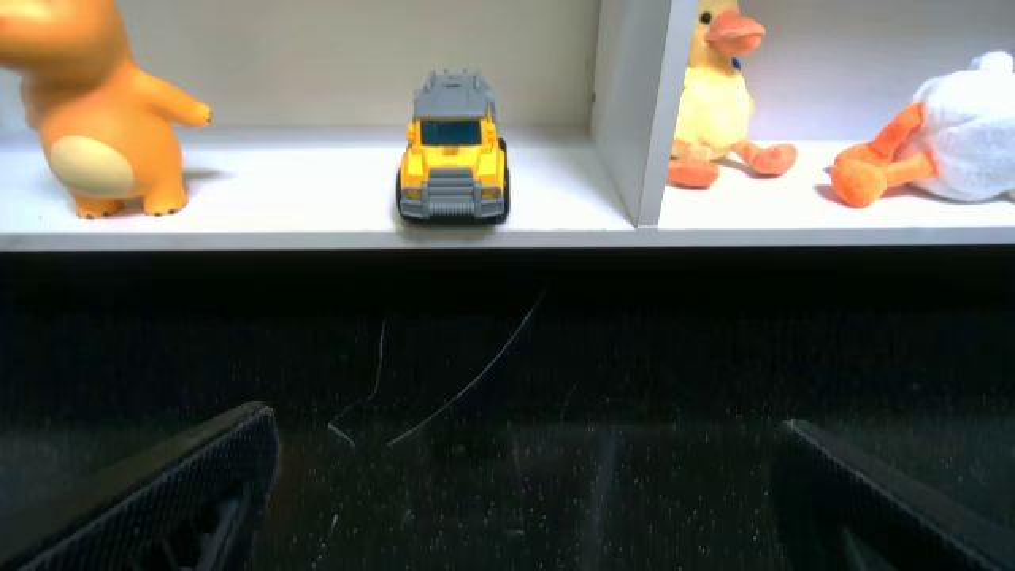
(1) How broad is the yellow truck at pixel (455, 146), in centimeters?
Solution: 5.4 cm
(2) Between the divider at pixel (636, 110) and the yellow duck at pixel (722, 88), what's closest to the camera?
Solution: Going with the divider.
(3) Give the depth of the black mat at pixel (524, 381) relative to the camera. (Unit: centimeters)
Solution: It's 32.4 cm away.
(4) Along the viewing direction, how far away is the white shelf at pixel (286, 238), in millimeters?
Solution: Depth: 296 mm.
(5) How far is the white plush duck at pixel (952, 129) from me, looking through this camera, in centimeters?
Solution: It's 29.7 cm away.
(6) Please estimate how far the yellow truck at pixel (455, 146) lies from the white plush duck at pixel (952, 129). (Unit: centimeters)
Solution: 28.8 cm
